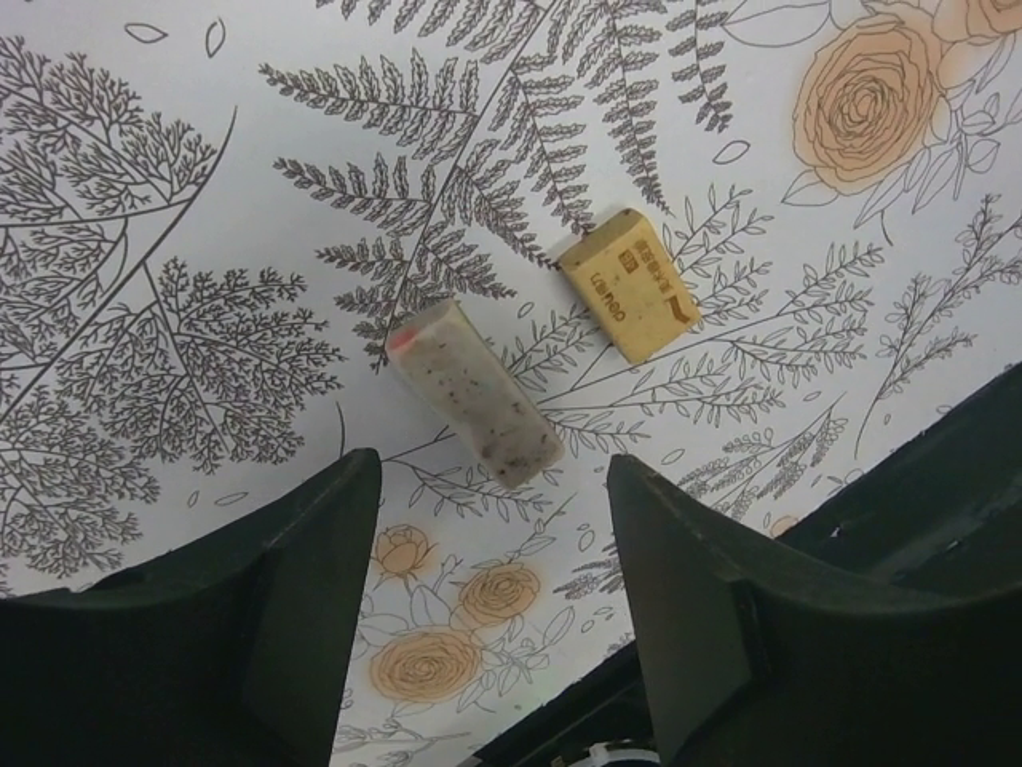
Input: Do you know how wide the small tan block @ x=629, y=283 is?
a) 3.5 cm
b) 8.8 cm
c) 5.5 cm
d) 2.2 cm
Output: d
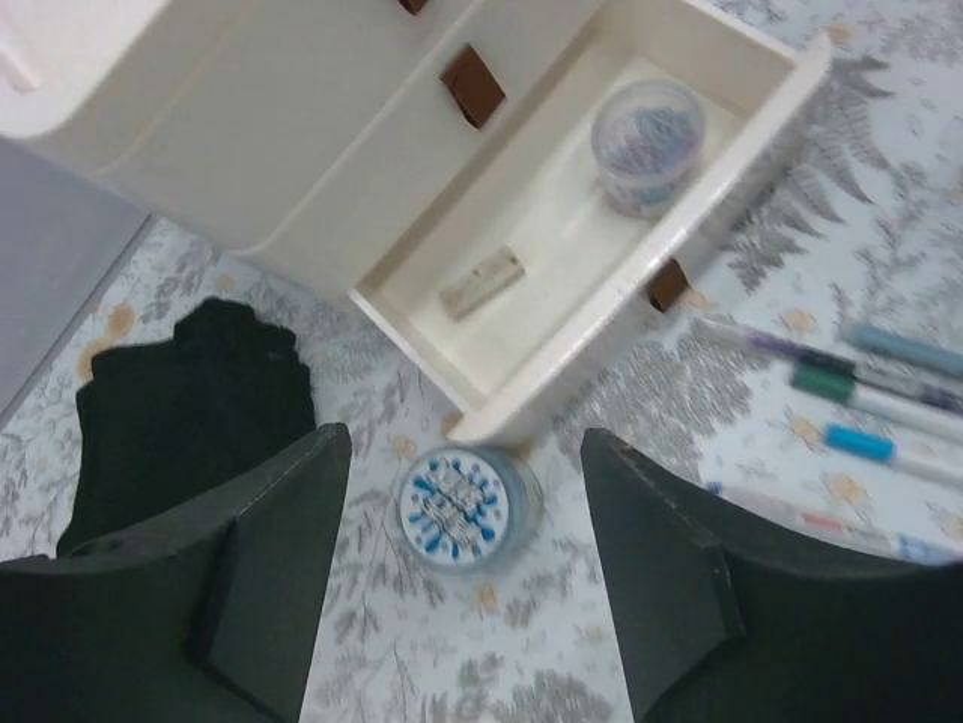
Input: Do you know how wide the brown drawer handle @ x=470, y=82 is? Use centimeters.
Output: 2.2 cm
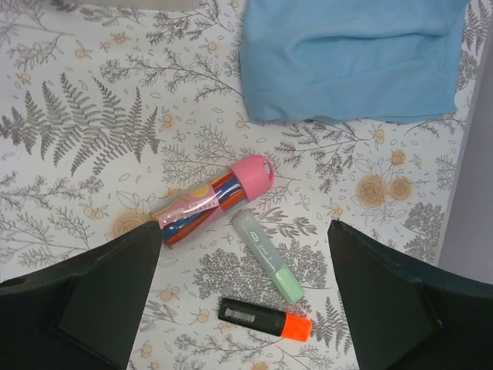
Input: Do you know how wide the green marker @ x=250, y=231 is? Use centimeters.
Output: 2.3 cm
